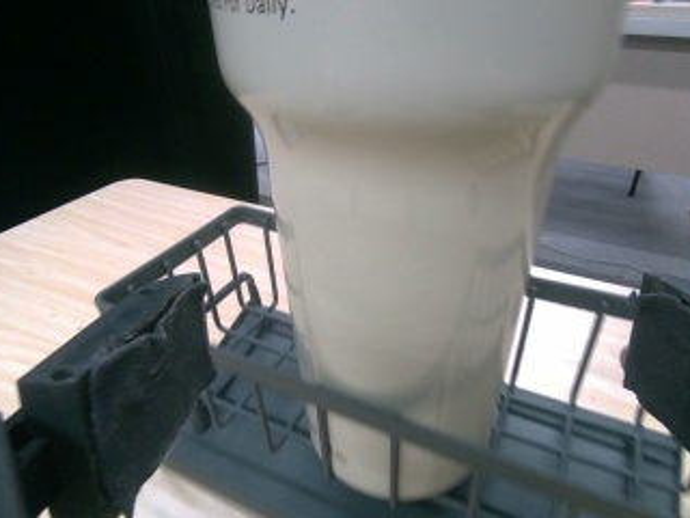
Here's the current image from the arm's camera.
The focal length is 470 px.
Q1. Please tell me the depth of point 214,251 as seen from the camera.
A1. Roughly 43.7 cm.

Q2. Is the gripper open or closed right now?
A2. It's open.

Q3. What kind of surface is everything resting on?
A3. It is resting on a light wood-grain table.

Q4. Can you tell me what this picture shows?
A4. A large cream-colored tumbler stands in a dark wire rack on a light wooden table, with two dark gripper fingers on either side.

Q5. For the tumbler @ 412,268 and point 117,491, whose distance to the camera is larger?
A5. That's the tumbler @ 412,268.

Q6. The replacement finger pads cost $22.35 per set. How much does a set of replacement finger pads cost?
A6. $22.35 per set

